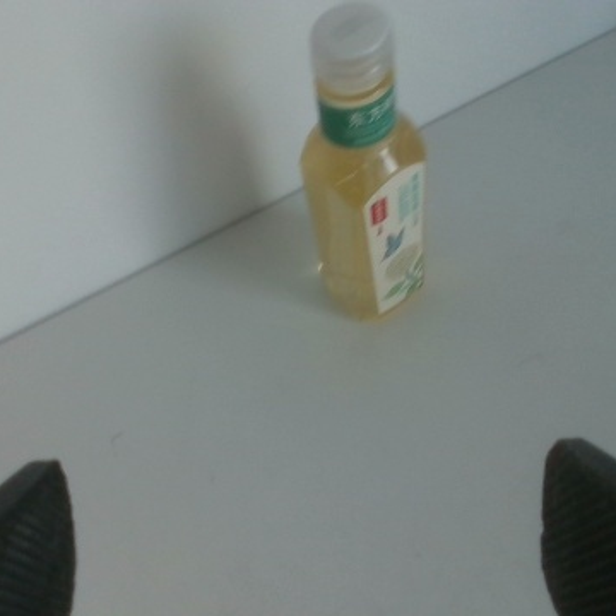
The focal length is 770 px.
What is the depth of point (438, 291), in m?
0.518
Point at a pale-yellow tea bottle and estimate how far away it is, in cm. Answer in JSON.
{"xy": [370, 171], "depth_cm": 40.4}
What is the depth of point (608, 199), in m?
0.535
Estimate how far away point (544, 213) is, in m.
0.540
